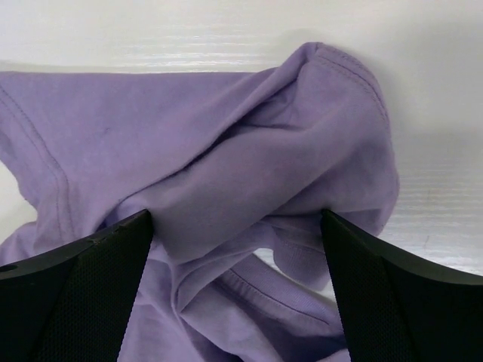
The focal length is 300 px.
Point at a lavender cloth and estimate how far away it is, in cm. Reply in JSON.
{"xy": [235, 158], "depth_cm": 14.4}
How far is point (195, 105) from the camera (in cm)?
16.0
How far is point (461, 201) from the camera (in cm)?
15.8
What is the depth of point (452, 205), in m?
0.159
